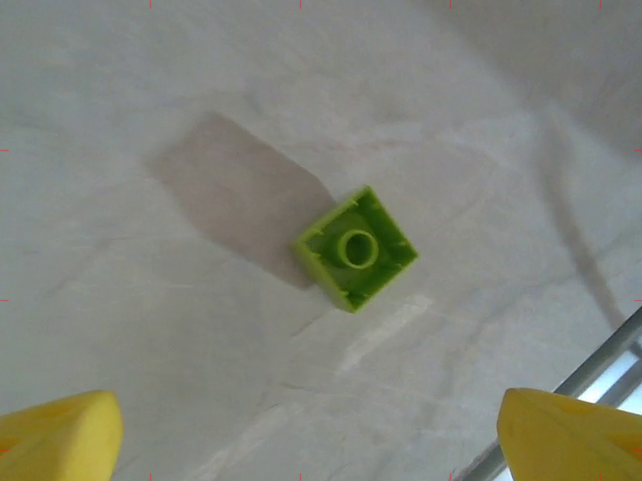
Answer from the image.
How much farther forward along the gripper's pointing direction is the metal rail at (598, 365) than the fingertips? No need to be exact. 8 cm
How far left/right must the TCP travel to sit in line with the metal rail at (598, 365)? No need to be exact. 13 cm right
